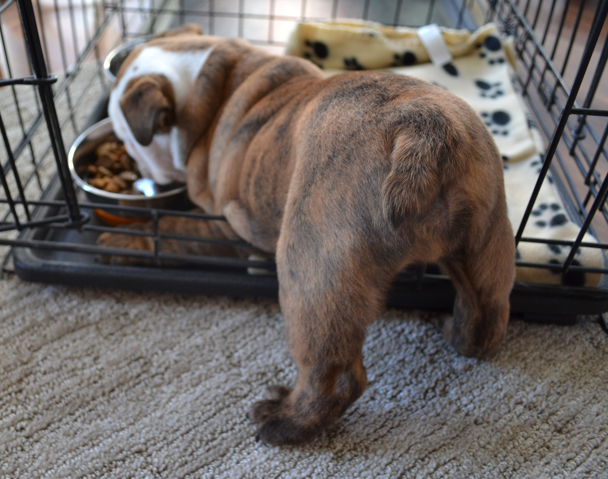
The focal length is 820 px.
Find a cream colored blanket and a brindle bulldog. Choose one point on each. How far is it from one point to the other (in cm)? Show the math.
Cream colored blanket: at (493, 107), depth ≈ 118.8 cm
Brindle bulldog: at (324, 197), depth ≈ 76.0 cm
Offset in the image plane ≈ 29.6 cm
Depth offset = 118.8 - 76.0 = 42.8 cm
Straight-line distance = √(offset in the image plane² + depth offset²) = √(29.6² + 42.8²) = 52.0 cm
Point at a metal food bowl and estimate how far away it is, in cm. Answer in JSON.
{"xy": [104, 197], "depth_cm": 102.8}
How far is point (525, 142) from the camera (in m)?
1.12
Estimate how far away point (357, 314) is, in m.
0.77
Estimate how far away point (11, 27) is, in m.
1.61
